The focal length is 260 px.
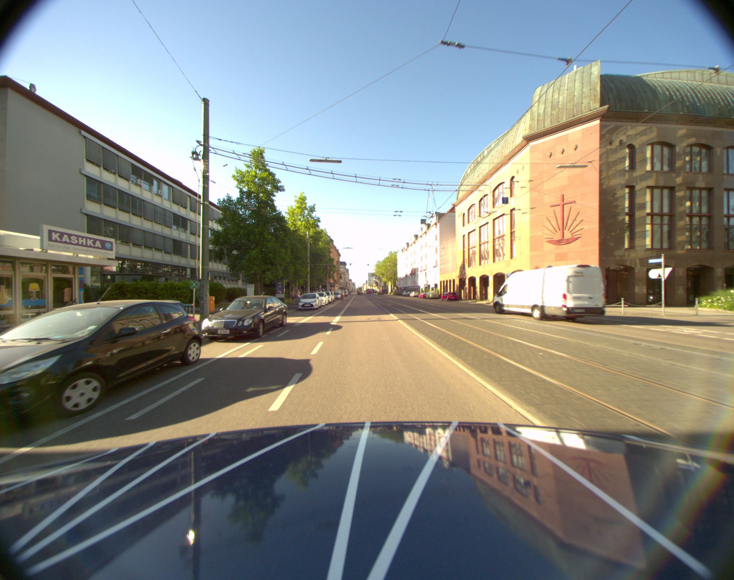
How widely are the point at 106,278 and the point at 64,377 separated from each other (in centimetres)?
2890

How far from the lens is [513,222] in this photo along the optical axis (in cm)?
2808

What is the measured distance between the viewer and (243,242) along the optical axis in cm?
2494

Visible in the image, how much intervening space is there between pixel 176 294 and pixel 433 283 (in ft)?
163

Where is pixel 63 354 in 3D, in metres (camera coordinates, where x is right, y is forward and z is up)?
(-4.07, 3.44, -0.83)

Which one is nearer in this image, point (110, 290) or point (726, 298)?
point (110, 290)

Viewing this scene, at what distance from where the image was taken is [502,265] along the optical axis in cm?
3009

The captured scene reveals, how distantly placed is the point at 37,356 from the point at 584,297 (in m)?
15.2

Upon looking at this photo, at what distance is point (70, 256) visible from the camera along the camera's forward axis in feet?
37.8

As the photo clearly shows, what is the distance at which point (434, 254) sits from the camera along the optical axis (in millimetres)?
56259

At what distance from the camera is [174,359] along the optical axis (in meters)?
5.23

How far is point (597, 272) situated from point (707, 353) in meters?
4.70

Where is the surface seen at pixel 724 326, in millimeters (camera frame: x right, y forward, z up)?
(16668, 12074, -1569)

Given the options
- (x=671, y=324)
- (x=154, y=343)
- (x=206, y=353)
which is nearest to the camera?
(x=154, y=343)

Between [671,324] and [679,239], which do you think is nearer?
[671,324]

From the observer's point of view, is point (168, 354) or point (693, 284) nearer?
point (168, 354)

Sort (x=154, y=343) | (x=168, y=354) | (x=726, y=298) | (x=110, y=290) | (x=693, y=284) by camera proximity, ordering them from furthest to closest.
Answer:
(x=693, y=284)
(x=726, y=298)
(x=110, y=290)
(x=168, y=354)
(x=154, y=343)

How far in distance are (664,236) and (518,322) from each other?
21859 millimetres

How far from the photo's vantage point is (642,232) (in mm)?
21917

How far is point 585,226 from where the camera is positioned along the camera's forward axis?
72.0ft

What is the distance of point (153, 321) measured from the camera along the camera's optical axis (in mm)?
4962

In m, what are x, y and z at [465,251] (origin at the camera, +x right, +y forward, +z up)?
(15.44, 41.13, 6.65)

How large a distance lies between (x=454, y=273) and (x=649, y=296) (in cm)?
2386
